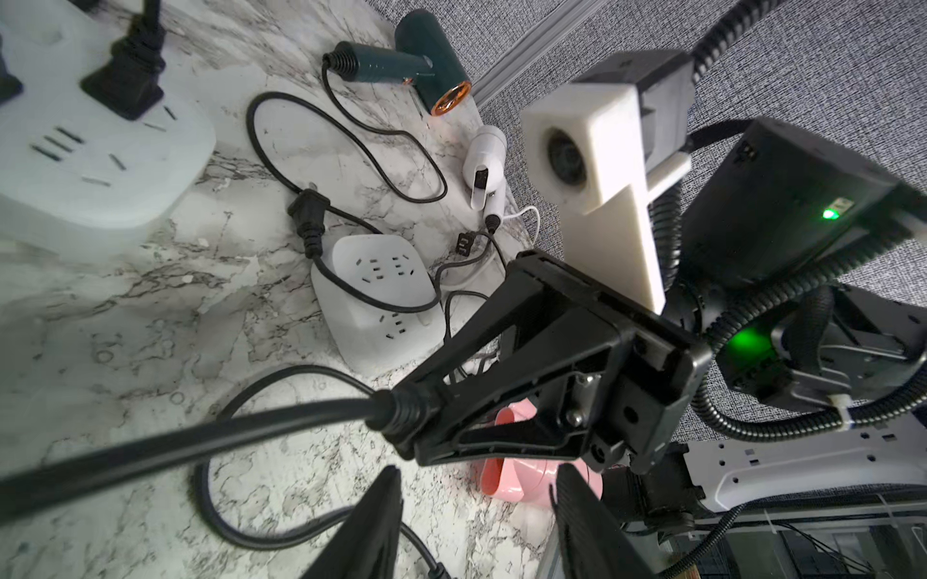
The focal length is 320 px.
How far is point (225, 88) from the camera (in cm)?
22.3
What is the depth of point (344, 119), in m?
0.321
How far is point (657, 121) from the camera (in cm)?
9.4
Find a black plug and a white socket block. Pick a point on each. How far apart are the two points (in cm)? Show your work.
Black plug: pixel (123, 87), depth ≈ 14.0 cm
White socket block: pixel (381, 338), depth ≈ 22.1 cm
Offset in the image plane ≈ 14.2 cm
Depth offset = 22.1 - 14.0 = 8.1 cm
Distance = sqrt(offset in the image plane^2 + depth offset^2) = sqrt(14.2^2 + 8.1^2) = 16.3 cm
